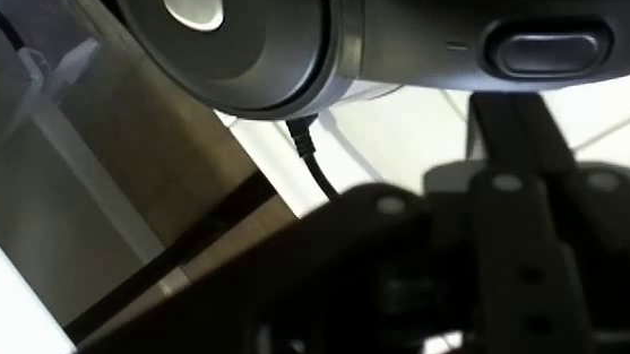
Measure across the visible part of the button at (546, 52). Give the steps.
Actual span ≈ 3.5 cm
Edge pixels: (489, 52), (607, 52)
Span in the image = 607 - 489 = 118 px
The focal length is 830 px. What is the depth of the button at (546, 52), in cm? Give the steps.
Distance from the camera = focal length * actual span / span in the image = 830 * 3.5 / 118 = 24.6 cm
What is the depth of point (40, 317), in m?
1.622
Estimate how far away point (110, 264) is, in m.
2.536
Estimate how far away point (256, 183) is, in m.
2.250
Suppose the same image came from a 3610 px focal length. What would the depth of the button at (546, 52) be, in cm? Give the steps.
Distance from the camera = focal length * actual span / span in the image = 3610 * 3.5 / 118 = 107.1 cm
